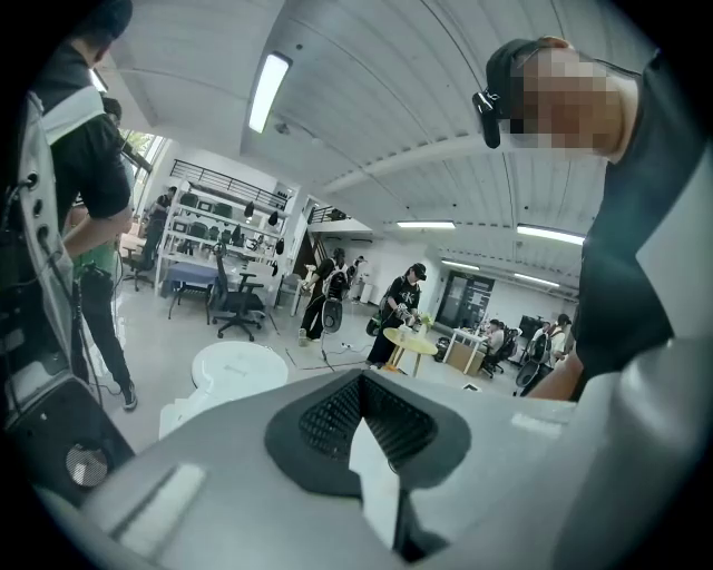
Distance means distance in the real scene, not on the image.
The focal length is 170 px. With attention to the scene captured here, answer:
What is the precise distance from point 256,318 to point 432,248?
466.6 cm

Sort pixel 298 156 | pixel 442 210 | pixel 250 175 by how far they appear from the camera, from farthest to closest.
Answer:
pixel 250 175 → pixel 442 210 → pixel 298 156

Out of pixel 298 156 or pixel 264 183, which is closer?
pixel 298 156

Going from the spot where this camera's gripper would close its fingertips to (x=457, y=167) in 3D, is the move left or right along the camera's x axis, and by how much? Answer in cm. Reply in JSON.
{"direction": "right", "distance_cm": 123.8}

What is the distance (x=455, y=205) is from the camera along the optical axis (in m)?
2.526

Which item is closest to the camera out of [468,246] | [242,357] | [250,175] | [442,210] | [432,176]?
[242,357]

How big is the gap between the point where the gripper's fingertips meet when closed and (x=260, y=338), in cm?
236.1

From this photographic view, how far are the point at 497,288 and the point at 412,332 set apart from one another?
15.463 feet

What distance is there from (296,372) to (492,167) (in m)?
3.216

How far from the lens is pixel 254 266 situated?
250.9cm

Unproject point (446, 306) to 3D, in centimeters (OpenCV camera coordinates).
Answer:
(282.1, 63.9, 504.9)

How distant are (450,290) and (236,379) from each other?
5.750 m

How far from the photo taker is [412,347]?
4.787 ft

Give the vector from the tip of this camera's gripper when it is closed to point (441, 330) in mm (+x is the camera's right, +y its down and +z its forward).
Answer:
(2690, 1348, 4944)

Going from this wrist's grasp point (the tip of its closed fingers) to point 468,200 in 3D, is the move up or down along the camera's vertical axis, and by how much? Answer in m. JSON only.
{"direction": "up", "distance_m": 1.429}

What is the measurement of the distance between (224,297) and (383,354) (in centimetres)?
206.1

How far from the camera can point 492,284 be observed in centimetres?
432.5

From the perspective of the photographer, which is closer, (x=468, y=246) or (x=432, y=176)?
(x=432, y=176)

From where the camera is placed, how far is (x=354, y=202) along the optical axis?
12.333 feet

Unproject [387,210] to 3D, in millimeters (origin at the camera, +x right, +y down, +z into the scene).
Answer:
(676, -1786, 3732)

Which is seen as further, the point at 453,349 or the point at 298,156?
the point at 453,349

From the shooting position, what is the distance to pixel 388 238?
501.7cm

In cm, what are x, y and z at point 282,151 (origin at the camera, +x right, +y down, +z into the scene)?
(-130.8, -233.6, 231.2)

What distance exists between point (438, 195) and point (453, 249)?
270.6 centimetres

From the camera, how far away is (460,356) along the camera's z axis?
9.552ft

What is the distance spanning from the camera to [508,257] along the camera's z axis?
3.484 metres

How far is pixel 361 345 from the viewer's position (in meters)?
2.886
